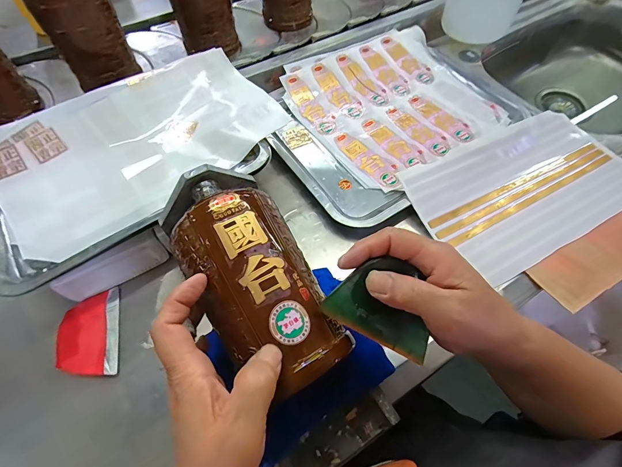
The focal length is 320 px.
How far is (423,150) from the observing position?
1.507 feet

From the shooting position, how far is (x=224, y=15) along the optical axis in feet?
1.64

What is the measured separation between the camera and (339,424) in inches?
11.03

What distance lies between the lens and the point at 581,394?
0.23 metres

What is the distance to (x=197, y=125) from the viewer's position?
0.42 meters

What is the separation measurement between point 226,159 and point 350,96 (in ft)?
0.82

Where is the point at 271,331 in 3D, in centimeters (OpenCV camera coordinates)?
(-2.6, 6.6, 21.6)

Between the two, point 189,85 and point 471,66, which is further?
point 471,66

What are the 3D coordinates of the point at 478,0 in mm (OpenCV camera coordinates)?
(288, -399, 554)

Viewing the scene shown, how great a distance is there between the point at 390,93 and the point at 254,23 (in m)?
0.29

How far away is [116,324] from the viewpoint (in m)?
0.34

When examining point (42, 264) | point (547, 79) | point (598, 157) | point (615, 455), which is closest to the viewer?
point (615, 455)

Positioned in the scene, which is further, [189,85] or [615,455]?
[189,85]

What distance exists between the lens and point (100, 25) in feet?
1.33

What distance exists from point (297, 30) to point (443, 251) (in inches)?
21.31

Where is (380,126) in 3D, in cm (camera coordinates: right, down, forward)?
(10.5, -16.0, 48.4)

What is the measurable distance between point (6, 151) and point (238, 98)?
278 millimetres

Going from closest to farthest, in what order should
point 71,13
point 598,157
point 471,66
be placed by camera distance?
1. point 71,13
2. point 598,157
3. point 471,66

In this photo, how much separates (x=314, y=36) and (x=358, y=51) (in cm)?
8.2

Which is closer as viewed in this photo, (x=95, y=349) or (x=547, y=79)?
(x=95, y=349)

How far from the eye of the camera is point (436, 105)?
51.3 cm

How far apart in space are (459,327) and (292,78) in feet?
1.46

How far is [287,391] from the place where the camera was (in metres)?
0.22
